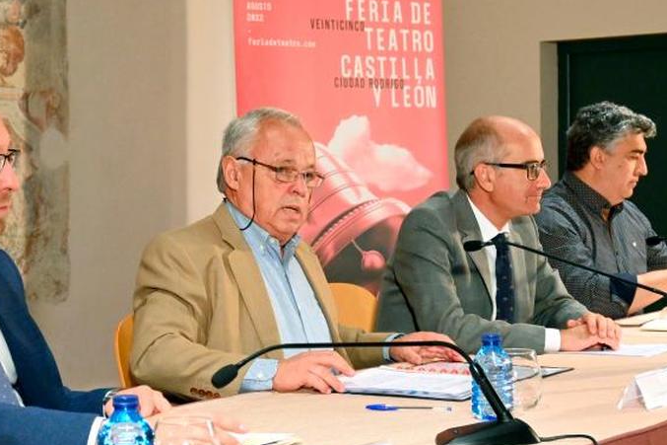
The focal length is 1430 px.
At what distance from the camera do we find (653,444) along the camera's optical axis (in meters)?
2.26

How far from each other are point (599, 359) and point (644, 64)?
395cm

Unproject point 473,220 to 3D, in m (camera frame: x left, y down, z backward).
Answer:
(-0.37, -0.01, -3.77)

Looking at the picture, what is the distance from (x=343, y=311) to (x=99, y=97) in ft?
6.21

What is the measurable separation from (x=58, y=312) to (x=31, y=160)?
0.58 metres

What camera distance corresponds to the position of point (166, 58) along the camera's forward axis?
228 inches

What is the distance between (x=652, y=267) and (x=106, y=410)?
2.90 metres

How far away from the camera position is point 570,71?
711cm

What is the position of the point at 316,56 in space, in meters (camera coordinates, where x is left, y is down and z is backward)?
(0.06, -0.64, -5.57)

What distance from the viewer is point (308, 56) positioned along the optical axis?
5.55 metres

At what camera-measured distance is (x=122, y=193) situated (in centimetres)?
558

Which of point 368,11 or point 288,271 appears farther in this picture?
point 368,11

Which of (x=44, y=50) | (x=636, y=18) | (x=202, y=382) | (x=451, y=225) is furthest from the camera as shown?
(x=636, y=18)

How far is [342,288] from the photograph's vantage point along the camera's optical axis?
4028mm

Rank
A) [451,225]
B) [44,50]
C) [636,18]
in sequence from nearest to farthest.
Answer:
[451,225]
[44,50]
[636,18]

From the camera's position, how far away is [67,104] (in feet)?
17.4

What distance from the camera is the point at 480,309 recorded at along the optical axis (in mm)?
3757

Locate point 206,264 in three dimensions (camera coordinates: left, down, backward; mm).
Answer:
(283, 94, -3188)

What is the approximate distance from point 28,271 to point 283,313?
2.08m

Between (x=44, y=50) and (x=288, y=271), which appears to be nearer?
(x=288, y=271)

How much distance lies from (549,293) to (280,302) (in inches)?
39.6

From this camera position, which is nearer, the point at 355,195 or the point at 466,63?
the point at 355,195

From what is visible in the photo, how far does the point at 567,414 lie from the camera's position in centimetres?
242
